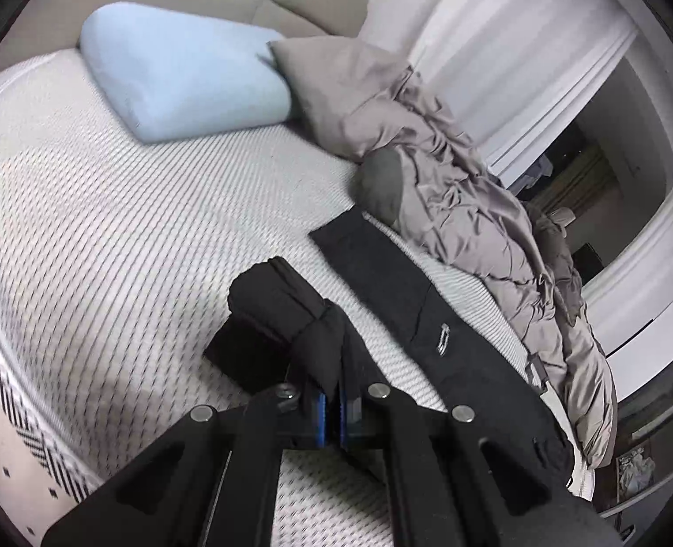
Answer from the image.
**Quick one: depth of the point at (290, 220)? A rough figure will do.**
Around 14 inches.

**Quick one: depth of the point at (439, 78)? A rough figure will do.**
Around 58 inches.

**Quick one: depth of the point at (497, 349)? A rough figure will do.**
Around 20 inches.

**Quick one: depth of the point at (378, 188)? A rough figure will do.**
Around 19 inches.

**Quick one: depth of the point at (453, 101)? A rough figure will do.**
Around 61 inches.

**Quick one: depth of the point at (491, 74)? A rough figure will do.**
Around 51 inches.

